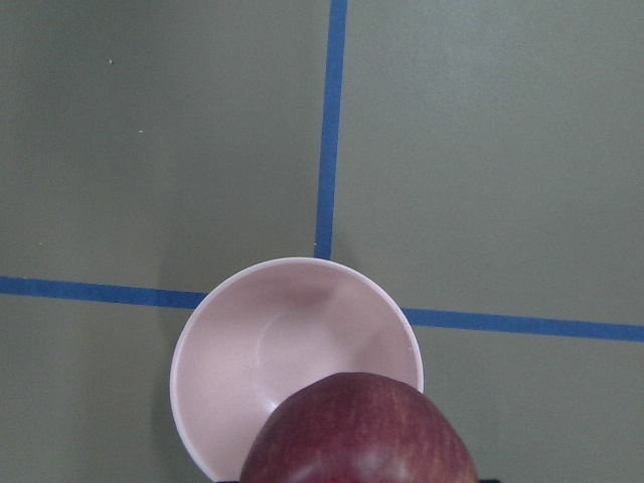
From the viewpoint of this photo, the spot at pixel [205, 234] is 26.5 cm away.
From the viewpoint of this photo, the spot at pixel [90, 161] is 26.4 cm away.
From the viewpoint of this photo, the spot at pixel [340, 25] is 26.3 cm away.
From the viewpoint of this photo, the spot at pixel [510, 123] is 26.6 cm away.
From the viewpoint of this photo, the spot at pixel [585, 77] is 26.6 cm away.
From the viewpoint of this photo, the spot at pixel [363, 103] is 26.3 cm away.
